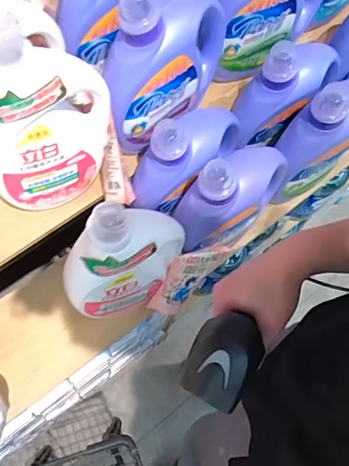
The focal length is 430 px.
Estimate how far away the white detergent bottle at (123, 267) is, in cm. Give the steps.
Edge pixels: (148, 210), (89, 317)
Real size ≈ 19.1 cm
Apparent size = √((148 - 89)² + (317 - 210)²) = 122 px
Depth = focal length × real size / apparent size = 430 × 19.1 / 122 = 67.3 cm
